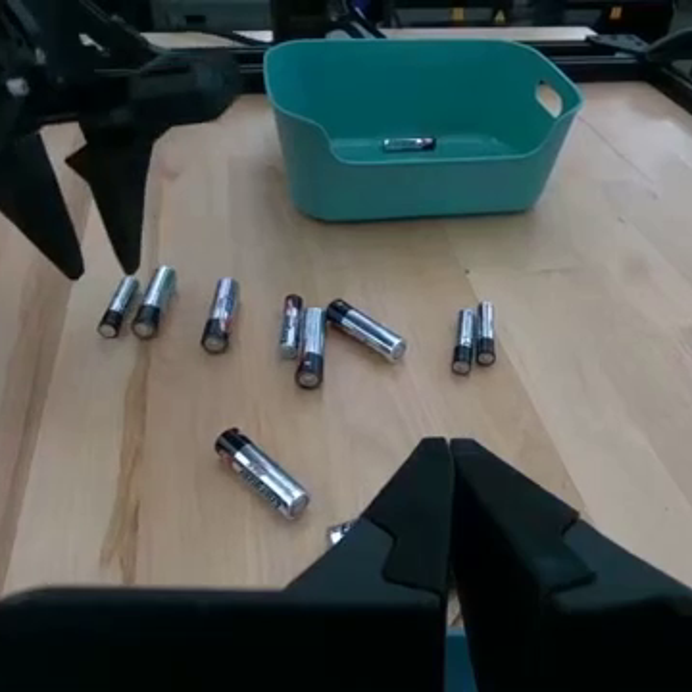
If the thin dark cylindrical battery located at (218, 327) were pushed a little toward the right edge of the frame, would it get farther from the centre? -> No
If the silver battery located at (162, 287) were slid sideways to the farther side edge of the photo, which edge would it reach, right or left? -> Right
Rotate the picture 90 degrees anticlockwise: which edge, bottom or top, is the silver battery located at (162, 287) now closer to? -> Bottom
